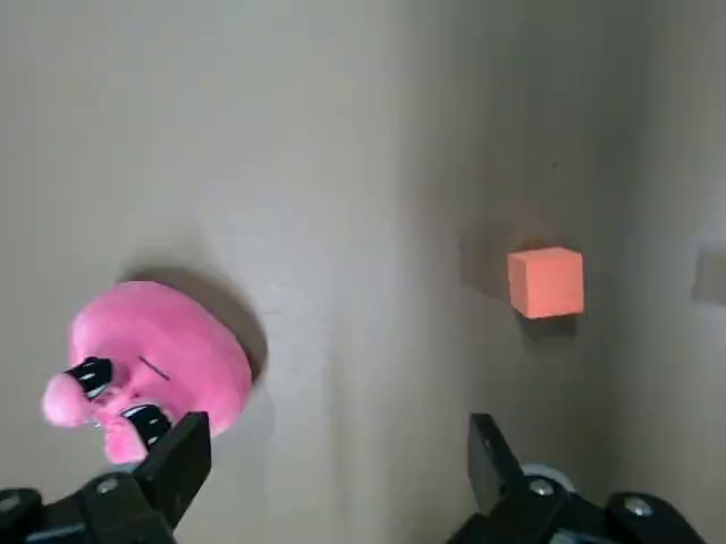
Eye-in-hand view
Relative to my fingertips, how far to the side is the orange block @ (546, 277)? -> 19.1 cm right
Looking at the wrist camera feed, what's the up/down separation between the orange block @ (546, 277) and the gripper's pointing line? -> 1.4 cm up
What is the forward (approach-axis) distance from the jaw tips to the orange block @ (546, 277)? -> about 30.7 cm
